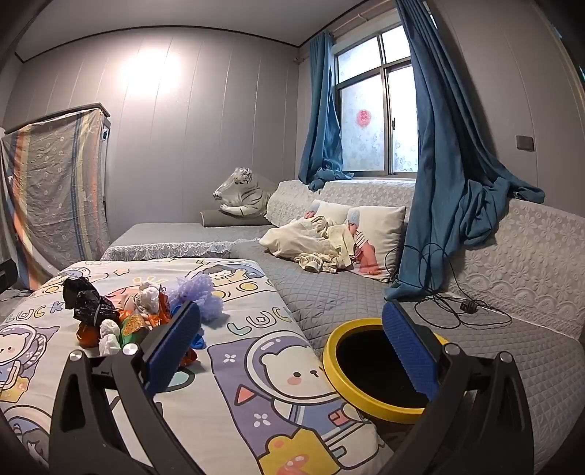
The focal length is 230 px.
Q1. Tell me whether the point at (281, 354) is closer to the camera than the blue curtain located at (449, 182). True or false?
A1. True

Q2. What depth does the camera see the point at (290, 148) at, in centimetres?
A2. 266.6

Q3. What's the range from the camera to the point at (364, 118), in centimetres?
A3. 185.9

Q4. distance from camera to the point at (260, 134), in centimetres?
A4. 244.9

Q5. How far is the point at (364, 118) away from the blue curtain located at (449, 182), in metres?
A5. 1.321

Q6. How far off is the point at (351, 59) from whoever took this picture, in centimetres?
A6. 183.0

